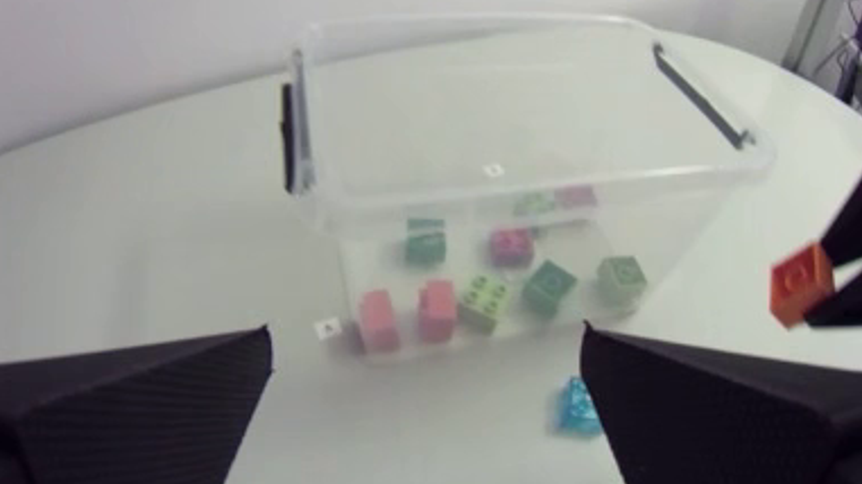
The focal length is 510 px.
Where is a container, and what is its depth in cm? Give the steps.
Pixel: (519, 134)
Edges: (516, 17), (545, 328)
Apparent size = √((545 − 516)² + (328 − 17)²) = 312 px
Physical size ≈ 23.2 cm
Distance from the camera = focal length × physical size ÷ apparent size = 510 × 23.2 ÷ 312 = 37.9 cm
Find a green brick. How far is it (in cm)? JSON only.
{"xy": [553, 281], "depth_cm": 31.4}
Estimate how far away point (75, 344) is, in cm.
33.0
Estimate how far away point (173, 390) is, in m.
0.068
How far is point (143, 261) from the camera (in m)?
0.396
